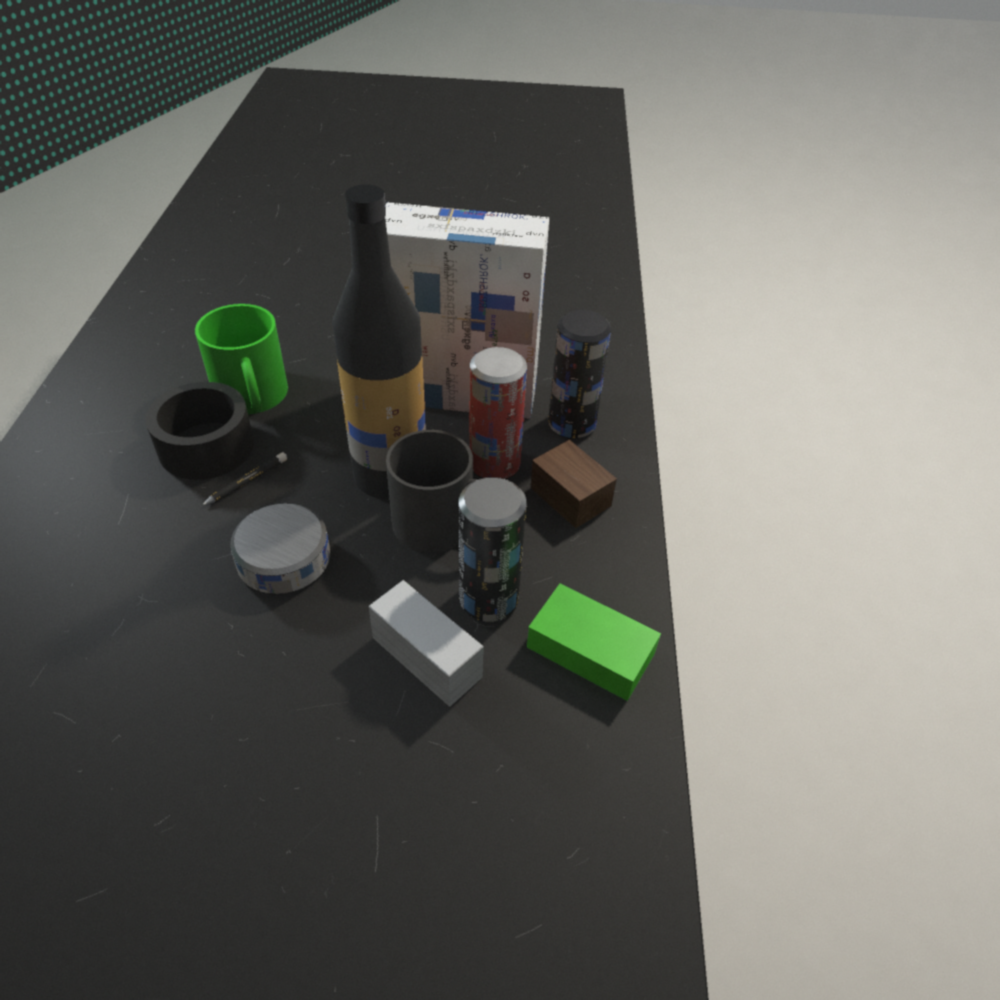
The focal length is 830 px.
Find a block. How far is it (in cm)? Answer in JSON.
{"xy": [572, 483], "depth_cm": 79.4}
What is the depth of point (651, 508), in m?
0.829
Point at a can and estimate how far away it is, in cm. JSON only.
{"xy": [496, 411], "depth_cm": 77.6}
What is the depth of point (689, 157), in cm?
316.1
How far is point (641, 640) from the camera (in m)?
0.684
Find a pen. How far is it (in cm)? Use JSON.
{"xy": [246, 478], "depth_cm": 82.9}
